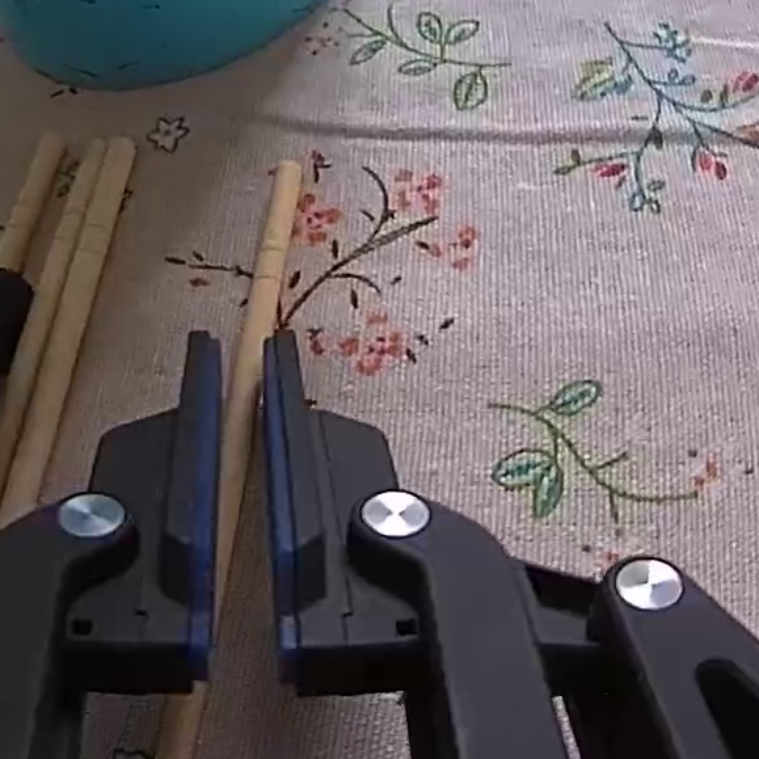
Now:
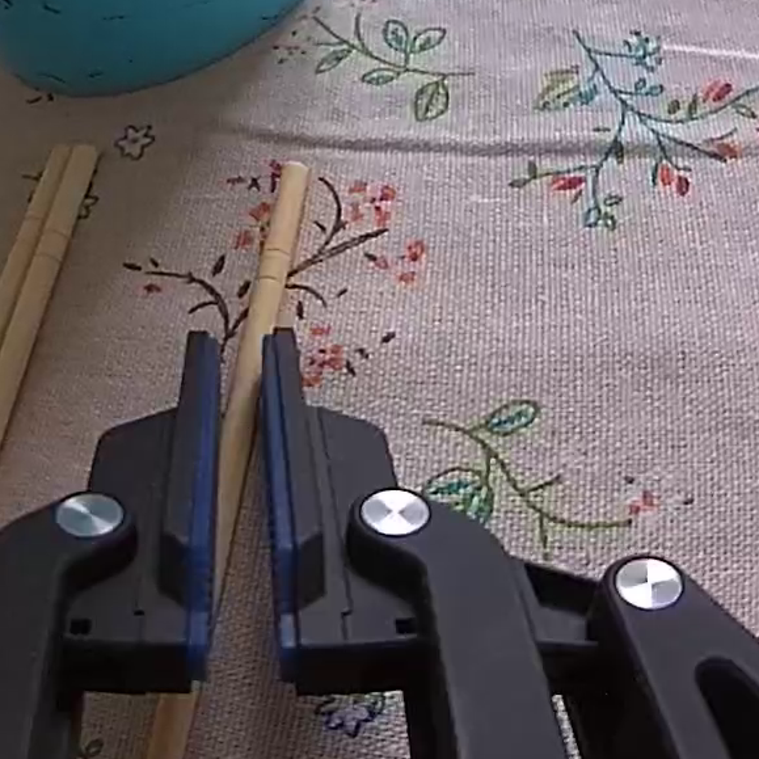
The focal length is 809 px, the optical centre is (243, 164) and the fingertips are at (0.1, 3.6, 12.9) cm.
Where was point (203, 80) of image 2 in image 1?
[235, 72]
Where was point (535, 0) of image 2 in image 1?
out of view
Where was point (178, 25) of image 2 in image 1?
[212, 16]
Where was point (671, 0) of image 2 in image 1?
out of view
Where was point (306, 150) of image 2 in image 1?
[347, 140]
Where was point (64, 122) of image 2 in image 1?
[91, 116]
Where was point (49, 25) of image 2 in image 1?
[80, 15]
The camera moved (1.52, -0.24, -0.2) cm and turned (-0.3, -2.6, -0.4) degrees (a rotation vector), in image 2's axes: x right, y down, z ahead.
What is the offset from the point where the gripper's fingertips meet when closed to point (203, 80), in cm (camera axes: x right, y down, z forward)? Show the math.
Match in image 1: (235, 72)
Lens distortion: small
Without the rotation = (235, 72) rotated by (0.3, 2.6, 0.4) degrees = (272, 68)
Parallax in x = 272 - 203 = 69 px
Pixels from centre = 272 - 243 = 29 px
Depth = (focal length * move right - pixels from centre * move ahead) / parallax = (809 * 1.52 - 29 * (-0.2)) / 69 = (1229.68 - (-5.8)) / 69 = 1235.48 / 69 = 17.9 cm
Right of the camera = (x - centre x) * depth / focal length = (203 - 243) * 17.9 / 809 = -0.9 cm
Down from the camera = (y - centre y) * depth / focal length = (80 - 164) * 17.9 / 809 = -1.9 cm
Offset = (right, down, depth) - fingertips = (-0.9, -1.9, 17.9) - (0.1, 3.6, 12.9) = (-1.0, -5.5, 5.0) cm
Between the fingers? no
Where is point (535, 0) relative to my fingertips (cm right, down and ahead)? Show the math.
Match in image 1: out of view, so can't triangulate
Depth ≈ 15.9 cm
Right of the camera ≈ 6.1 cm
Down from the camera ≈ -3.4 cm
Offset = (right, down, depth) - fingertips = (6.1, -3.4, 15.9) - (0.1, 3.6, 12.9) = (6.0, -7.0, 3.0) cm
Between the fingers? no
